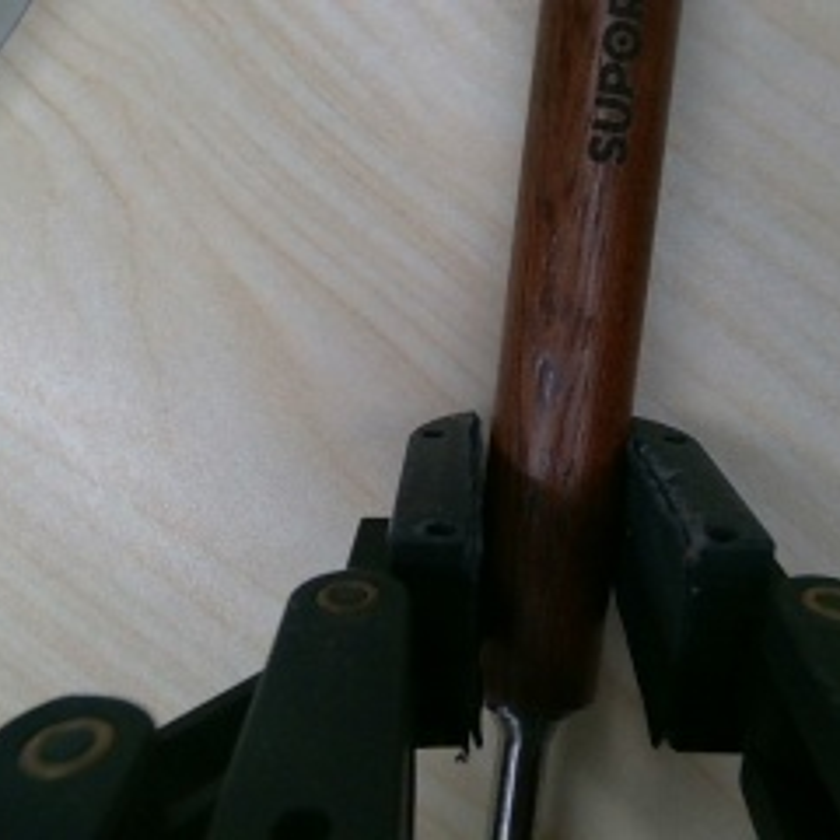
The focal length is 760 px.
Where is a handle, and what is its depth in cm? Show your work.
Location: (579, 316)
Edges: (506, 346), (635, 361)
Size in the image = √((635 - 506)² + (361 - 346)²) = 130 px
Actual size ≈ 1.4 cm
Distance from the camera = focal length · actual size / size in the image = 760 · 1.4 / 130 = 8.2 cm
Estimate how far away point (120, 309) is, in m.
0.11
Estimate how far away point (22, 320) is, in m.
0.11
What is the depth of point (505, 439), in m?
0.08
